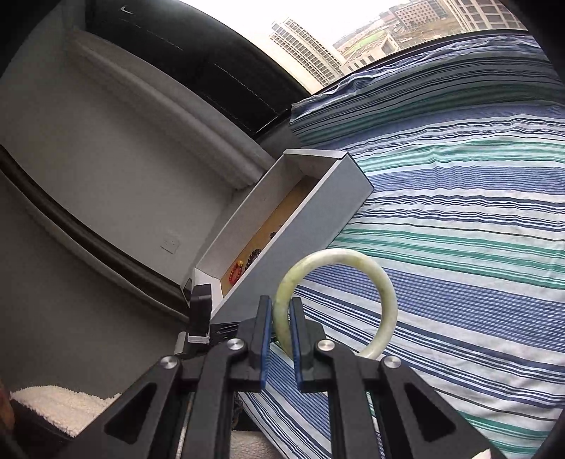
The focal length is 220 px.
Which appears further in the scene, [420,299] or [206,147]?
[206,147]

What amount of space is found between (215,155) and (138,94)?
511mm

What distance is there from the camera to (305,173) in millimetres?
627

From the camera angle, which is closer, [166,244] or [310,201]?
[310,201]

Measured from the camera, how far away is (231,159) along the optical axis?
90.8cm

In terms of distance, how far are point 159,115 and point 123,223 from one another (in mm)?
572

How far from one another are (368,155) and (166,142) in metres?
1.02

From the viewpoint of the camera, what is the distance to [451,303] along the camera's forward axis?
186 mm

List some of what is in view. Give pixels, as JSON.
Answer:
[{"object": "pale bangle", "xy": [338, 282]}]

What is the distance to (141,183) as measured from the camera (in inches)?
36.84

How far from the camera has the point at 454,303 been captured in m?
0.18

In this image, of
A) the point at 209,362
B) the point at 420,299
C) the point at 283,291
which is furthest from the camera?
the point at 420,299

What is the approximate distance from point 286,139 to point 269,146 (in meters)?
0.12

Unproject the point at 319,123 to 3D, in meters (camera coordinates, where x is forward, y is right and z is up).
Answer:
(0.623, 0.126, 0.390)

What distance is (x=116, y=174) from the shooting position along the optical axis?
2.792 ft

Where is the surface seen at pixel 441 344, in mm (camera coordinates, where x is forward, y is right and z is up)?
(170, 177, -111)

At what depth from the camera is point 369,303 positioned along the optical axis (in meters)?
0.28

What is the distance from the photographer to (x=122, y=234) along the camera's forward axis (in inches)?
36.30
